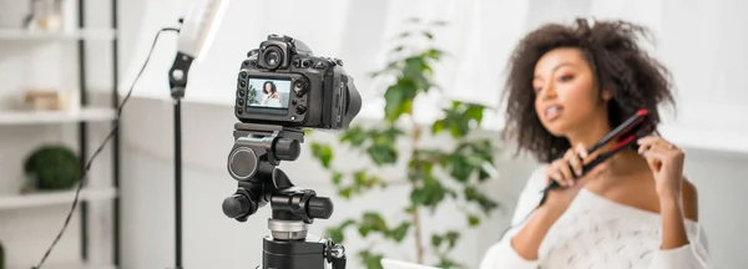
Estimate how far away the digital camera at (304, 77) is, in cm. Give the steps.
Endpoints: (235, 94), (360, 95)
True size: about 19.4 cm
Apparent size = sqrt((360 - 235)^2 + (95 - 94)^2) = 125 px
Focal length: about 960 px
Distance from the camera = focal length * true size / apparent size = 960 * 19.4 / 125 = 149.0 cm
